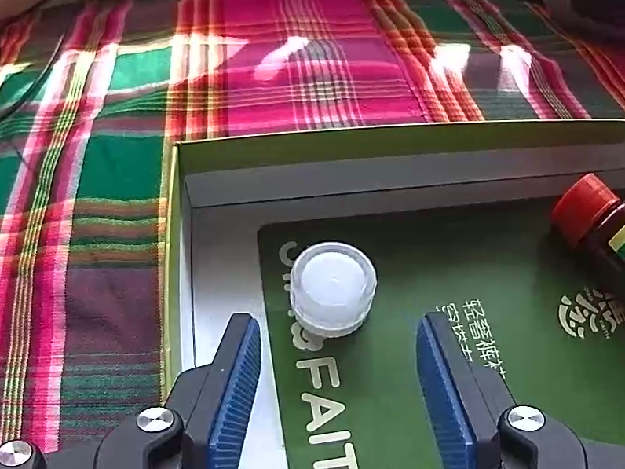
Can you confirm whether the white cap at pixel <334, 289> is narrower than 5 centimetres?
Yes.

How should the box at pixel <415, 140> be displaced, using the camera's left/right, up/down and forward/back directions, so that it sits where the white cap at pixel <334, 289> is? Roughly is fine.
3 centimetres left, 5 centimetres down, 3 centimetres back.

